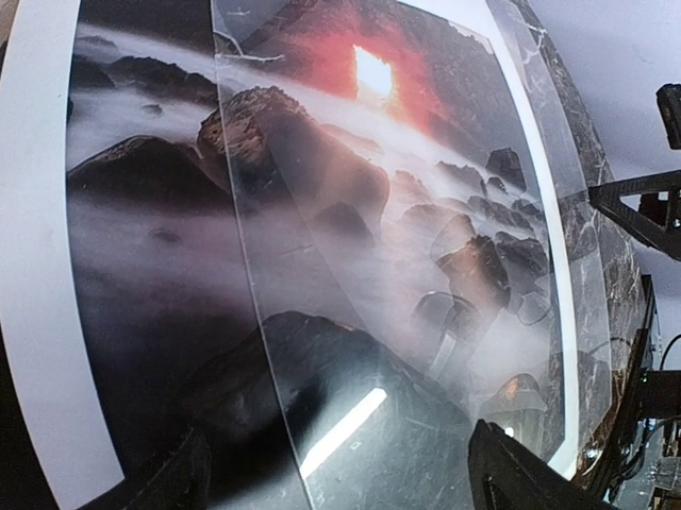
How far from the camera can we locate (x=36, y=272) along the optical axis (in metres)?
0.080

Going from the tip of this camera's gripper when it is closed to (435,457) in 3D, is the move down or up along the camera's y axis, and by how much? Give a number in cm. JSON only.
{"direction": "down", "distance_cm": 3.7}

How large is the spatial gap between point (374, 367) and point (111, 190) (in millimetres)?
108

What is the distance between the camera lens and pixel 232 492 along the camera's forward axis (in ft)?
0.323

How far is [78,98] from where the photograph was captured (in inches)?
3.49

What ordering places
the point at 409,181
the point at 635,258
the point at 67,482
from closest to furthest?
the point at 67,482 < the point at 409,181 < the point at 635,258

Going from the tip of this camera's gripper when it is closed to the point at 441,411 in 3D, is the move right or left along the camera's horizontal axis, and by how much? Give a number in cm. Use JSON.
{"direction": "right", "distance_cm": 4.6}

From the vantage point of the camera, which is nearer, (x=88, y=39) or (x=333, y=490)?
(x=88, y=39)

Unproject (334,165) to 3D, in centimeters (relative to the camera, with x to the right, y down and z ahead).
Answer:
(0.1, -3.4, 13.5)

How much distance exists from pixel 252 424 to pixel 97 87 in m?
0.120

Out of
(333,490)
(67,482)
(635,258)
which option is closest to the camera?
(67,482)

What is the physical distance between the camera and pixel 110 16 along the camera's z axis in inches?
3.72

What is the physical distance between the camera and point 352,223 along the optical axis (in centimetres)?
13.5

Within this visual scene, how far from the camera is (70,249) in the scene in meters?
0.086

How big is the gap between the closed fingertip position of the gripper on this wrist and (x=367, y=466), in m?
0.044

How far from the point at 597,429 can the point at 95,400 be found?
38.6 centimetres

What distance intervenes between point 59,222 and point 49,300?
2.2 cm

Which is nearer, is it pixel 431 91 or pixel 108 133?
pixel 108 133

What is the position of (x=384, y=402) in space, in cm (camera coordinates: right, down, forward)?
(2.1, 5.6, 13.2)

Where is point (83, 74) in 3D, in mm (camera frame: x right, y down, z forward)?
(-81, -59, 90)

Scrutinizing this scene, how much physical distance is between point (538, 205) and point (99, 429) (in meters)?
0.265

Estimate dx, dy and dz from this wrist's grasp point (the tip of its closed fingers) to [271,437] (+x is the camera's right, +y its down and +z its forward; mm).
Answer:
(-22, 5, 16)

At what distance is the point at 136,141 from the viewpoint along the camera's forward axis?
98 millimetres

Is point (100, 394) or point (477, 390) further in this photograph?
point (477, 390)

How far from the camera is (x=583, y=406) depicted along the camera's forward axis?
0.238 metres

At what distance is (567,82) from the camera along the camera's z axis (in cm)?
32.6

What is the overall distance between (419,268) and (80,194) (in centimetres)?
12.8
